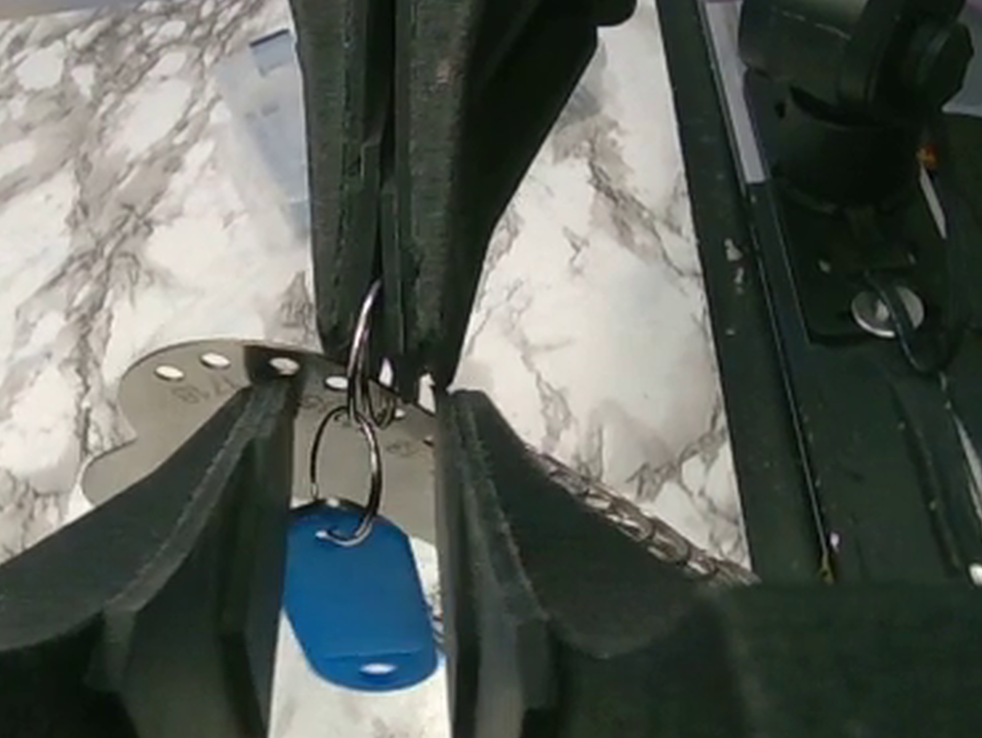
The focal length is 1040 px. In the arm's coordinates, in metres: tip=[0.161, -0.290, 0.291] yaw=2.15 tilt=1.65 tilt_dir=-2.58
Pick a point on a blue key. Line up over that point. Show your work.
Blue key: pixel (356, 603)
Going straight down, the gripper lands at: (362, 415)
Error right in the picture: about -0.008 m
Error up in the picture: about -0.014 m
Picture right, in the arm's axes = (cos(yaw), sin(yaw)) = (cos(2.15), sin(2.15)) = (-0.547, 0.837)
Picture up, in the arm's axes = (-sin(yaw), cos(yaw)) = (-0.837, -0.547)
Move = error right * picture right + error up * picture up = -0.008 * (-0.547, 0.837) + (-0.014) * (-0.837, -0.547) = (0.016, 0.001) m
Goal = tip + move = (0.161, -0.290) + (0.016, 0.001) = (0.177, -0.289) m
Length of the move = sqrt(0.016^2 + 0.001^2) = 0.016 m
Already lined up (within 0.02 m)? 0.016 < 0.02, so yes
